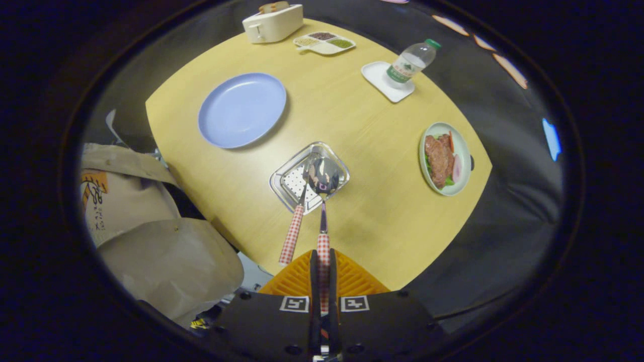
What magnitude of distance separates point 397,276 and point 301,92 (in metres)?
0.590

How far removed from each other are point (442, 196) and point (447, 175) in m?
0.072

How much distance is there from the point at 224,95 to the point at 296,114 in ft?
0.656

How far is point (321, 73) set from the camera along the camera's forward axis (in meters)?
0.312

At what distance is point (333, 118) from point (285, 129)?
0.350 ft

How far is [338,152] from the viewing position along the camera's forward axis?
1.080 feet

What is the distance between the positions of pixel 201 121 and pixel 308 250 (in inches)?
16.72

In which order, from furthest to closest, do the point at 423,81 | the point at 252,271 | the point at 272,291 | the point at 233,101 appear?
1. the point at 252,271
2. the point at 423,81
3. the point at 233,101
4. the point at 272,291

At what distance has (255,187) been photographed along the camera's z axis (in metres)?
0.317

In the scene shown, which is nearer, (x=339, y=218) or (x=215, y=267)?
(x=215, y=267)

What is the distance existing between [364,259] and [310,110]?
40.6cm

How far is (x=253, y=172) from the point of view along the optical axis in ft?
1.033

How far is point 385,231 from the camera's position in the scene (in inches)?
13.75

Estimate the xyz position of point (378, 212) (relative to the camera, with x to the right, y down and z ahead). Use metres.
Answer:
(0.115, 0.062, 0.344)

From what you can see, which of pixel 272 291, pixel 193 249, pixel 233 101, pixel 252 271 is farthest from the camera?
pixel 252 271

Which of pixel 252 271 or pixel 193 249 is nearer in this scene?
pixel 193 249

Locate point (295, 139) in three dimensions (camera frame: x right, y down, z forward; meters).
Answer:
(-0.063, -0.113, 0.318)

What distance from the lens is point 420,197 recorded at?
0.352 metres

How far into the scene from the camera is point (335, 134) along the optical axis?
32.6 cm

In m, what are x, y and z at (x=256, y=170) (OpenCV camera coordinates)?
(-0.141, -0.041, 0.315)

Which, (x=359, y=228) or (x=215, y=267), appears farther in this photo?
(x=359, y=228)

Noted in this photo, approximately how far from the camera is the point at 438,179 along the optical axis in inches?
12.71

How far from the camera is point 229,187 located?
1.028ft
